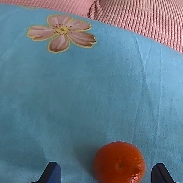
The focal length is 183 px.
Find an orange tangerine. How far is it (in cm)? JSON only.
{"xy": [119, 166], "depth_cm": 12.4}
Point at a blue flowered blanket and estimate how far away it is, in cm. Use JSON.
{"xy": [12, 115], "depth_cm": 14.4}
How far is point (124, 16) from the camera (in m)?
0.32
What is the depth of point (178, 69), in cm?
24.0
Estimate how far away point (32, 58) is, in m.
0.18
